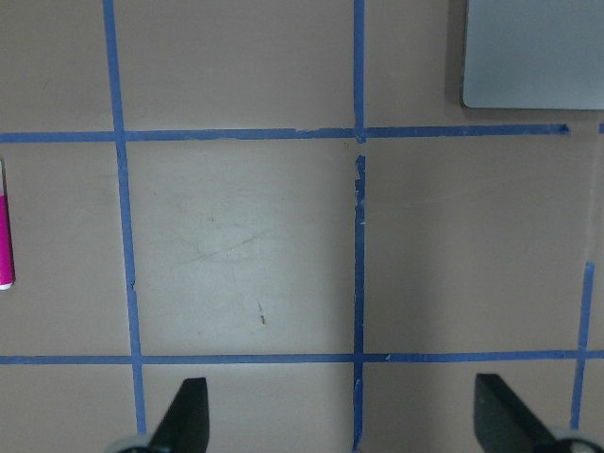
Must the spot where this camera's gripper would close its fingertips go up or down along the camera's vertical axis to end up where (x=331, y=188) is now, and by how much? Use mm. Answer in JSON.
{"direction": "up", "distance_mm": 98}

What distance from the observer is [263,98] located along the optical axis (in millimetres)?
430

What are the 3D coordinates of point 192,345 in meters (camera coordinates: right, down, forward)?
(-0.122, 0.128, 0.475)

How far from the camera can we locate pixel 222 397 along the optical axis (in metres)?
0.485

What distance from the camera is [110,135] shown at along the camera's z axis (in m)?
0.438

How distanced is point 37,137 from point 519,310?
0.528 metres

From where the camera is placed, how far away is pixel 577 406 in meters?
0.483

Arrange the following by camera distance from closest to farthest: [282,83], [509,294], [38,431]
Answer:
1. [282,83]
2. [509,294]
3. [38,431]

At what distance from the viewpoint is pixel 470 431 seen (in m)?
0.489

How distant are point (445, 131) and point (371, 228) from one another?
0.398ft

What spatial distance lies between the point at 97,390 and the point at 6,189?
236 mm

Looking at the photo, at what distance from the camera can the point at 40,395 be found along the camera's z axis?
0.487 metres

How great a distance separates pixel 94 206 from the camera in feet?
1.476

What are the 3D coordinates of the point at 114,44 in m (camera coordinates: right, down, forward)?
(-0.184, -0.178, 0.423)

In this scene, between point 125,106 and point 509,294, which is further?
point 509,294

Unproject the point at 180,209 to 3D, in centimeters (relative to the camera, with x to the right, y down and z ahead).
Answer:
(-12.7, -2.0, 45.0)

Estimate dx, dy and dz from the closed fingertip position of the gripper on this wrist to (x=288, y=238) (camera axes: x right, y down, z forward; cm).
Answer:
(-2.9, -4.7, 29.4)

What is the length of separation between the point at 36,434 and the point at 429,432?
446 millimetres

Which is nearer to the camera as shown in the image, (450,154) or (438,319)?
(450,154)

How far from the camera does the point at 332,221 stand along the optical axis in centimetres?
45.1

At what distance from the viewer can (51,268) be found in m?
0.462

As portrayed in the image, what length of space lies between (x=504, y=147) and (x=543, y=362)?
23.8 centimetres

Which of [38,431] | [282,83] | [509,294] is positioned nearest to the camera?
[282,83]

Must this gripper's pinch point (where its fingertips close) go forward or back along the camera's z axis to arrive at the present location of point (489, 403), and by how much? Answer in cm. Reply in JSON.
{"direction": "back", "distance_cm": 2.7}

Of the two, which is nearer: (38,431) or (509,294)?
(509,294)

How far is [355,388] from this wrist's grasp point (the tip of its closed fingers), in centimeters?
34.5

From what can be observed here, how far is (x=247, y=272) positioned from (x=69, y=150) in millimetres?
218
